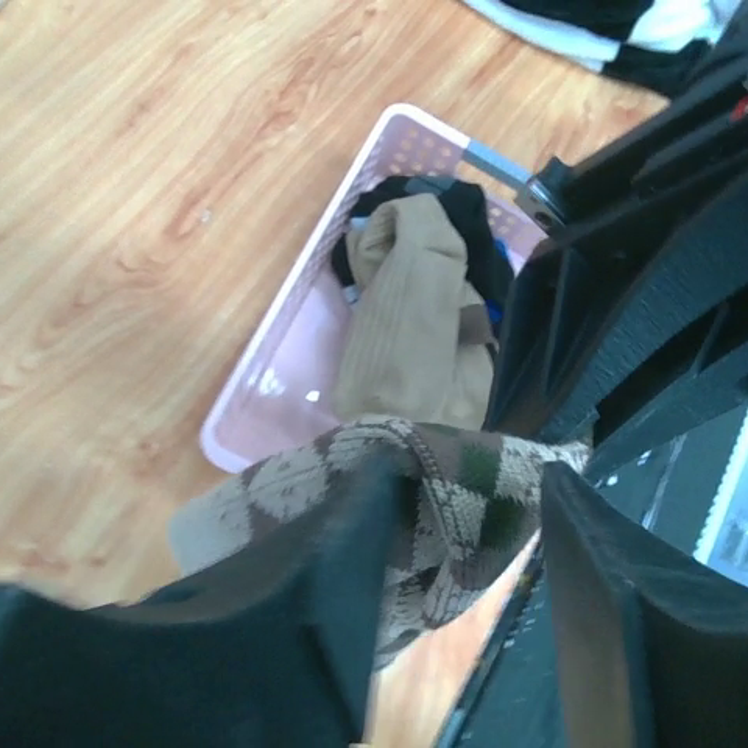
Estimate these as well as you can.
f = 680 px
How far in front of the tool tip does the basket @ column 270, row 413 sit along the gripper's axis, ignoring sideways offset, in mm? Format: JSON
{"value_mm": 209}
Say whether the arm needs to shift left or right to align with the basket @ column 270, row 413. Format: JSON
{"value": "left"}
